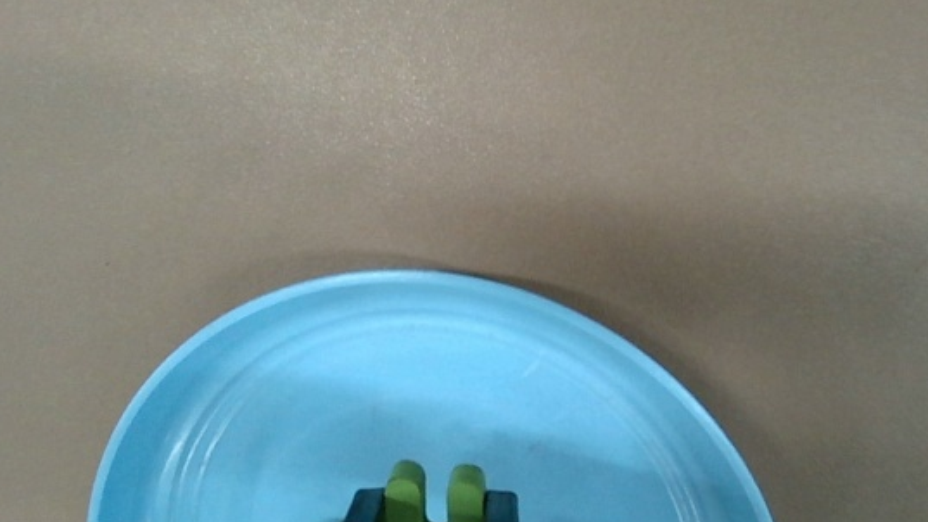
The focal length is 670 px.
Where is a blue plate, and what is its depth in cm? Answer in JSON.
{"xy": [287, 407], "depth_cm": 19.9}
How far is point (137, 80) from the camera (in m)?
0.192
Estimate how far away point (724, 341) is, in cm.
18.4
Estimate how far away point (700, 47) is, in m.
0.170
